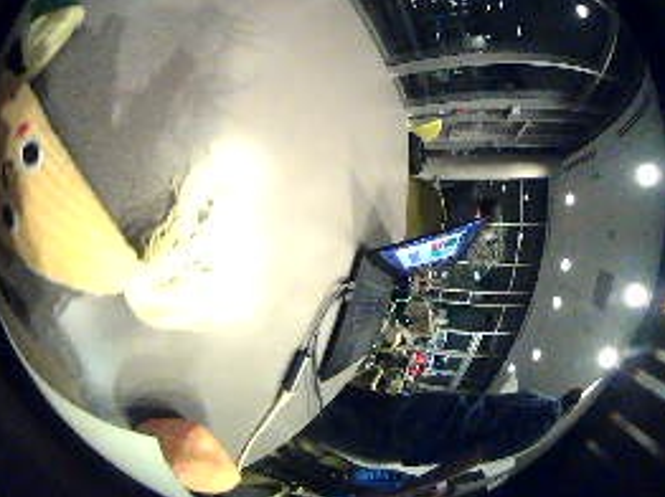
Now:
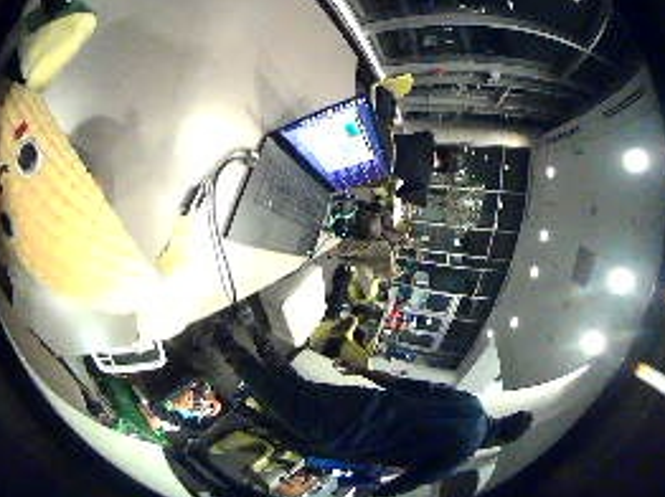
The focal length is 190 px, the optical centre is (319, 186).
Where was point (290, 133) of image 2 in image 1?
[385, 252]
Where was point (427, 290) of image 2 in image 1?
[448, 329]
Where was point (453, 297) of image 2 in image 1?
[473, 335]
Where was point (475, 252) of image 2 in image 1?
[497, 288]
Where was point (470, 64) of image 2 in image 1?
[492, 101]
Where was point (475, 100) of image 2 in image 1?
[496, 134]
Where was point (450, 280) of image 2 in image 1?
[471, 318]
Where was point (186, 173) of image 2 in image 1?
[288, 341]
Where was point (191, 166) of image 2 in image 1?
[293, 330]
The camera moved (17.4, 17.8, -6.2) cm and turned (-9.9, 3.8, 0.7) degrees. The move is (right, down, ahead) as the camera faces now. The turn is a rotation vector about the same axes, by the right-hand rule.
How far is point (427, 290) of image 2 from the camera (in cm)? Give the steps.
Match in image 1: (448, 329)
Lens distortion: too large to triangulate
Depth by eye ≈ 474.9 cm
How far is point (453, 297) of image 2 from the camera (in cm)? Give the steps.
Match in image 1: (473, 335)
Lens distortion: too large to triangulate
Depth by eye ≈ 434.4 cm
